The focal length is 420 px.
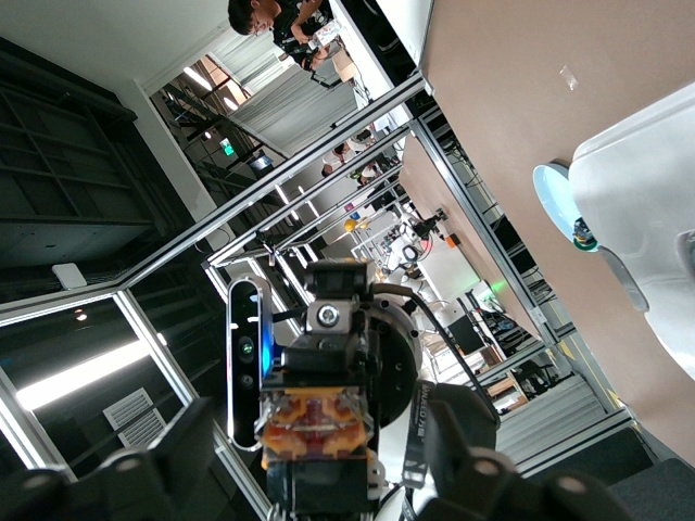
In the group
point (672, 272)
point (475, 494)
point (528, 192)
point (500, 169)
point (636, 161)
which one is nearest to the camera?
point (475, 494)

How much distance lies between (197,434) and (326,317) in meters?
0.091

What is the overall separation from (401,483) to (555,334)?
187.9 cm

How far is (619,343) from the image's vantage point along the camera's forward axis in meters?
0.959

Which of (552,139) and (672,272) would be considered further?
(552,139)

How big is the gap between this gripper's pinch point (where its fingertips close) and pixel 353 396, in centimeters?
3.0

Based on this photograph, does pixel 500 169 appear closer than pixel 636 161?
No

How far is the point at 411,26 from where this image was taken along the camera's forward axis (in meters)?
1.023

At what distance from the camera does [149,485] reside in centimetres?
10.2

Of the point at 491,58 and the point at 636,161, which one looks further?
the point at 491,58

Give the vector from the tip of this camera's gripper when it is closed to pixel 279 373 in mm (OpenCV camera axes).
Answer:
(-22, -9, 29)

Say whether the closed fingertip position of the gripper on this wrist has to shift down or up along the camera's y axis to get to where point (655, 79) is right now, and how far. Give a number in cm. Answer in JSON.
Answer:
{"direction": "up", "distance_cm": 24.1}

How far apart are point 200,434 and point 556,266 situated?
1.094 meters

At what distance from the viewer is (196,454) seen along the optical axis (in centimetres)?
13.6

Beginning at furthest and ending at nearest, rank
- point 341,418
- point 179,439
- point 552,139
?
1. point 552,139
2. point 341,418
3. point 179,439

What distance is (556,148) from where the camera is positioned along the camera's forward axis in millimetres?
692

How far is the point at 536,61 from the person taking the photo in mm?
594

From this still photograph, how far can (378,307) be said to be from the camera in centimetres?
28.1

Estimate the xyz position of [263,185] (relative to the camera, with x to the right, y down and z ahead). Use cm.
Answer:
(-27.4, -24.3, 132.2)

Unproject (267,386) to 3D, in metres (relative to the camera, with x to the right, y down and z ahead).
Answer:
(-0.037, 0.055, 0.186)

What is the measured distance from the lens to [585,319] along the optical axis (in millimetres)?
1101

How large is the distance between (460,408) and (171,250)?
1226mm

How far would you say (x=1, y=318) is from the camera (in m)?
0.962

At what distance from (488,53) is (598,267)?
45.7cm

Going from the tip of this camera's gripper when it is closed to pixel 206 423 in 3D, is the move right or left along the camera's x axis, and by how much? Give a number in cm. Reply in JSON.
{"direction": "left", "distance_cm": 4.0}

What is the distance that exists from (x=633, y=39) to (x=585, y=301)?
744 millimetres

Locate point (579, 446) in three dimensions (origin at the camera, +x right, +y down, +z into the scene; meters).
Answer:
(0.731, 0.589, 1.329)
